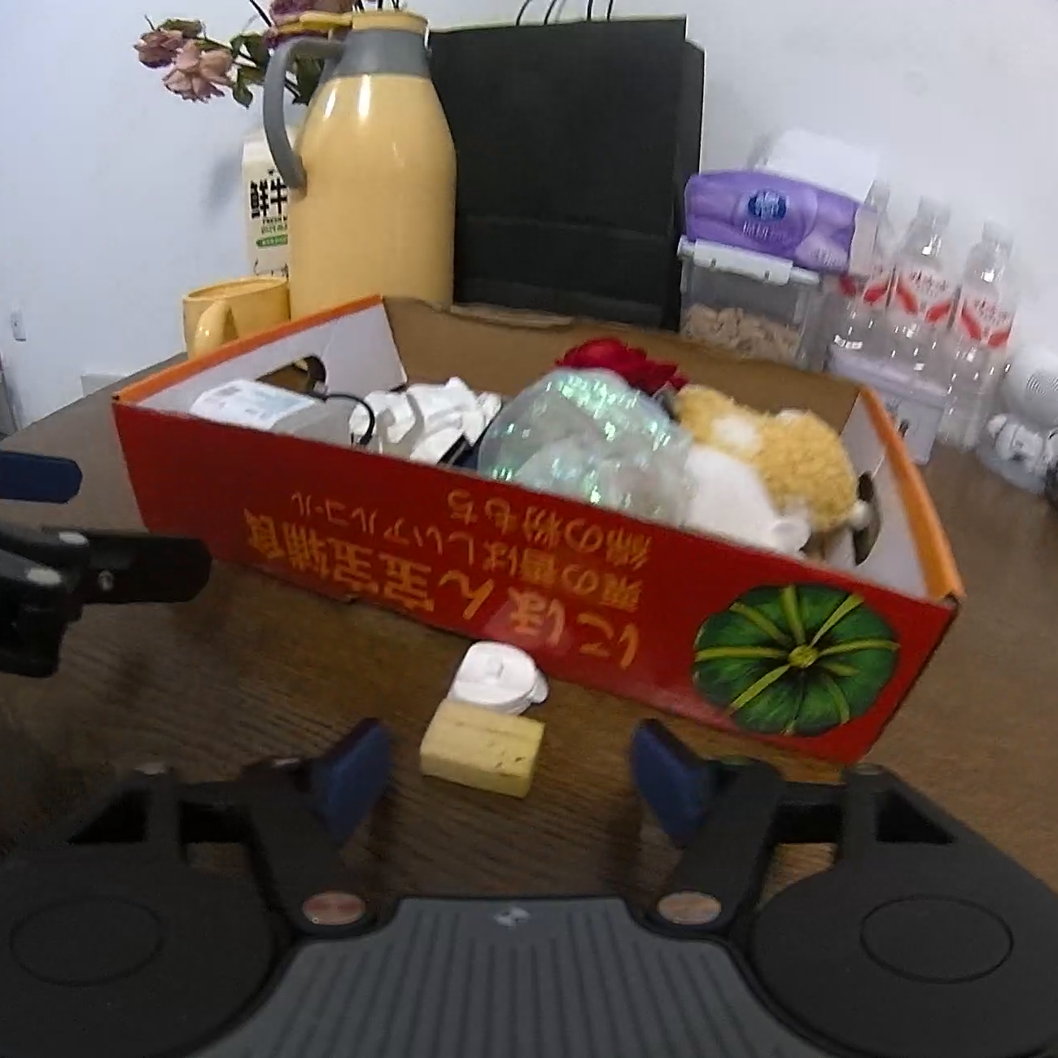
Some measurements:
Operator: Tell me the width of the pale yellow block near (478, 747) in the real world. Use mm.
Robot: 31 millimetres
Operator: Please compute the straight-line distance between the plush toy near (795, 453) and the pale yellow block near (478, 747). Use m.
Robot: 0.176 metres
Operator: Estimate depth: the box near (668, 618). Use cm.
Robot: 16.7 centimetres
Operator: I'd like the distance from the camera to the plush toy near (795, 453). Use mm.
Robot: 230 millimetres
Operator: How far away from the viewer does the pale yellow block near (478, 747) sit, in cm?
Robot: 16.3 centimetres
